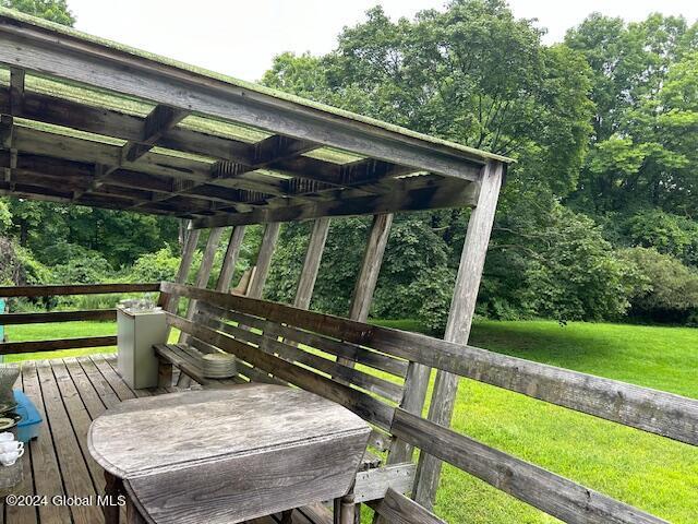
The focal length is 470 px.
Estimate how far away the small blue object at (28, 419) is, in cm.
277.3
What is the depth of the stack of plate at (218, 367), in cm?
319.5
